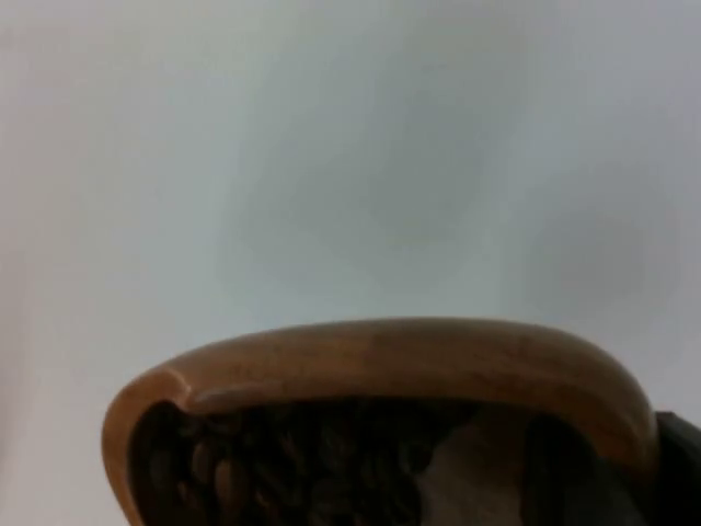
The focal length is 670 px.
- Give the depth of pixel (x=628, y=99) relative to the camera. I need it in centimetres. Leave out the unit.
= 26.3
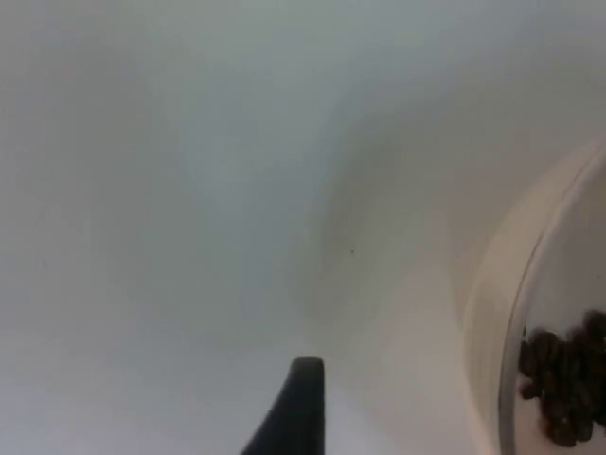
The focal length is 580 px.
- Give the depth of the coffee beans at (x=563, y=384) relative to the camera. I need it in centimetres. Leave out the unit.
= 18.3
